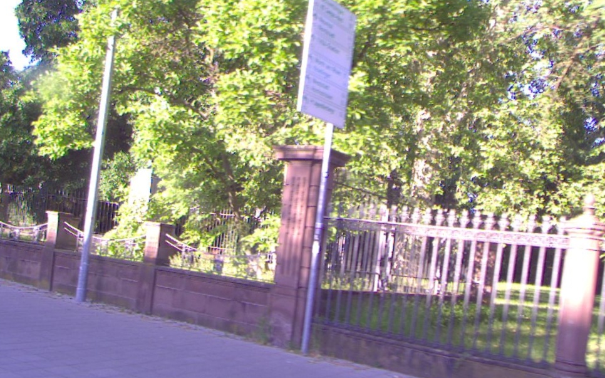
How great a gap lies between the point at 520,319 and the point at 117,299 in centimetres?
1068

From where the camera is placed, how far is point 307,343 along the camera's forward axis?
8.23 m

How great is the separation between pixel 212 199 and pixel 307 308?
20.0 ft

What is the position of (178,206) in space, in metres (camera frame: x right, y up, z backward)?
(-2.84, -0.41, -14.37)

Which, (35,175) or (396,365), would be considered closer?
(396,365)

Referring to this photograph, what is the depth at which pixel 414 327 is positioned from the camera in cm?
865

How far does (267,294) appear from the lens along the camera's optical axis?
9023mm

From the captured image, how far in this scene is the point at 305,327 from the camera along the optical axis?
8.45m

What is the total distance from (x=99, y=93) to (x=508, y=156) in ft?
47.2

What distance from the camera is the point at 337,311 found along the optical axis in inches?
335

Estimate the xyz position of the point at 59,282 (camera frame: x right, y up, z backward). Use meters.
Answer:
(-4.78, -1.77, -12.13)

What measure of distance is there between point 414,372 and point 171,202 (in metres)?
9.28

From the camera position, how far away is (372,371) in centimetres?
755

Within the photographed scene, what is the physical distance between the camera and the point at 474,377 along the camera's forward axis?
7.07 metres

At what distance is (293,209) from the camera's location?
887 centimetres

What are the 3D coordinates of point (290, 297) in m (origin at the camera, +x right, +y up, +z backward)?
(-0.17, -1.48, -8.65)

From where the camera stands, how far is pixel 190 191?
16.5 m

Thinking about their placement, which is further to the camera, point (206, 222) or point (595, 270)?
point (206, 222)

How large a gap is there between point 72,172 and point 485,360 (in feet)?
117

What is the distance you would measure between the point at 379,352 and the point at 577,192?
53.8ft

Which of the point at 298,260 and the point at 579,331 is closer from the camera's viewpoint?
the point at 579,331

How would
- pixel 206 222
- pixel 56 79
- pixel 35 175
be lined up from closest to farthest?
pixel 56 79
pixel 206 222
pixel 35 175

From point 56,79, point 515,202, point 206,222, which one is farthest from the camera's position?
point 515,202
